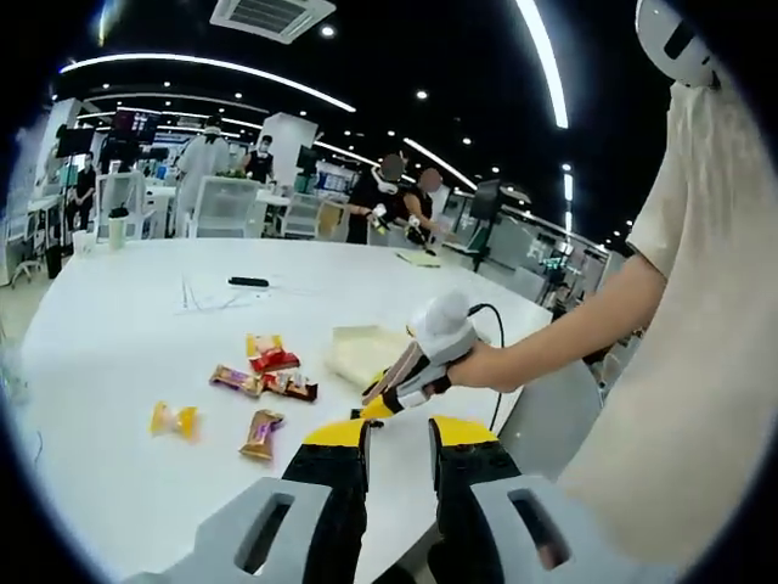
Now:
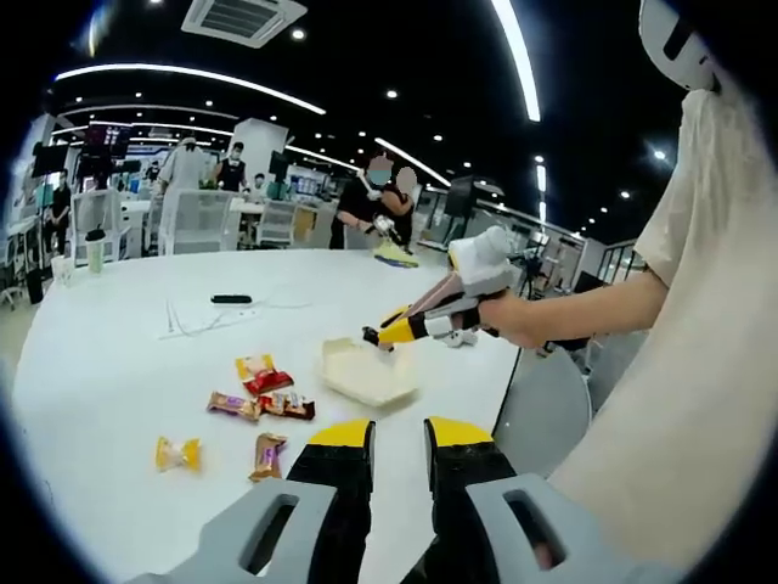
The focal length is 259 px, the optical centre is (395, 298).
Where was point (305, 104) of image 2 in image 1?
[335, 100]
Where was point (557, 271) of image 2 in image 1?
[579, 283]
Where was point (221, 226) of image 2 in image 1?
[246, 216]
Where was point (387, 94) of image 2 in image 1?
[417, 94]
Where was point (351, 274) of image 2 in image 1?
[372, 268]
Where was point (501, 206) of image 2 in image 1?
[527, 213]
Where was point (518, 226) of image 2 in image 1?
[543, 235]
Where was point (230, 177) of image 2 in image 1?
[258, 168]
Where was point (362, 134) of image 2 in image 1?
[392, 133]
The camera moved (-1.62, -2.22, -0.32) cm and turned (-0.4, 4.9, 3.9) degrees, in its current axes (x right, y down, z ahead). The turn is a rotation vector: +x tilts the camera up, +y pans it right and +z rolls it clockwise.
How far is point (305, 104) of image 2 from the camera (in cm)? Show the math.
Same point in image 1: (335, 100)
Lens distortion: too large to triangulate
Depth: about 304.1 cm
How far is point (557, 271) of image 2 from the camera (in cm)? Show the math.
Same point in image 1: (579, 283)
Lens distortion: too large to triangulate
Depth: about 458.7 cm
